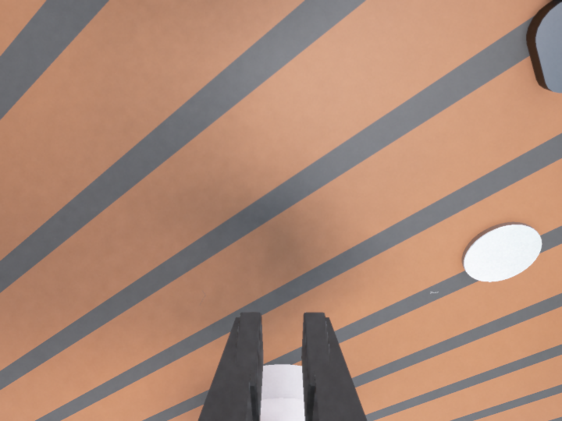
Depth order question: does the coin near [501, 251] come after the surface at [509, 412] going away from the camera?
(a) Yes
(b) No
b

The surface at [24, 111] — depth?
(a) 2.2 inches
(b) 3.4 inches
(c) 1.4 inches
b

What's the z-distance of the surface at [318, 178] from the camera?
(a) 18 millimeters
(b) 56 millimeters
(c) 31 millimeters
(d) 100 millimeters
d

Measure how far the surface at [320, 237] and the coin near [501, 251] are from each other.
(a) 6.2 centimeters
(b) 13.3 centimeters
a

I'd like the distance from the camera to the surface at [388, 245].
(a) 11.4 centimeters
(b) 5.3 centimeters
a

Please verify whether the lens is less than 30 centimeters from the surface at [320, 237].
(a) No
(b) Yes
b

